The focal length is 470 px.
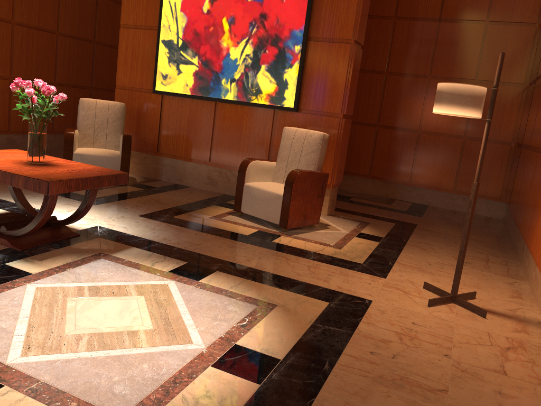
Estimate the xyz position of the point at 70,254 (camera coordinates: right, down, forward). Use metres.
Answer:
(-1.35, 0.47, 3.16)

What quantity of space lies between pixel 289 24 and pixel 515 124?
3.53 metres

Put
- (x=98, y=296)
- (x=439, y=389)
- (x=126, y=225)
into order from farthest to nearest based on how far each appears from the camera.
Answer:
(x=126, y=225) → (x=98, y=296) → (x=439, y=389)

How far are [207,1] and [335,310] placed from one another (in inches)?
166

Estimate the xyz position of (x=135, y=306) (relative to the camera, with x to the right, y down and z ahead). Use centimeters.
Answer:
(-73, 66, 252)

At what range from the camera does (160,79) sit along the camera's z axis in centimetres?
599

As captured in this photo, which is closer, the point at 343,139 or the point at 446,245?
the point at 446,245

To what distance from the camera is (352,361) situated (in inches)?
88.2

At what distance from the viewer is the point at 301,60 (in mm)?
5222

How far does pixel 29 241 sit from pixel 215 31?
3403 mm

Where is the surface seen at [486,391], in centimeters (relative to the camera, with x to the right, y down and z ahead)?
(98, 94, 213)

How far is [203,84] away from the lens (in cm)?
575

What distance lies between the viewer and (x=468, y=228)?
309cm

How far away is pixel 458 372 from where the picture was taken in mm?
2264

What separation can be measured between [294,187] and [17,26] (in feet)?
17.0

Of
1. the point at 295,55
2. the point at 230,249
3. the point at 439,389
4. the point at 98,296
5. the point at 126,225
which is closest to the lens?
the point at 439,389

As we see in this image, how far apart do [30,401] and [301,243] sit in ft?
8.93

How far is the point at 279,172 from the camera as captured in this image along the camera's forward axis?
4954 mm

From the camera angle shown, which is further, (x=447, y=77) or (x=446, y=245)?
(x=447, y=77)

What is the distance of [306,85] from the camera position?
531cm

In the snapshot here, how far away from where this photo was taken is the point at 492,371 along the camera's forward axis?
232cm

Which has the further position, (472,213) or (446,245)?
(446,245)

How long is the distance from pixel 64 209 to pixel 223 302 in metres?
2.25
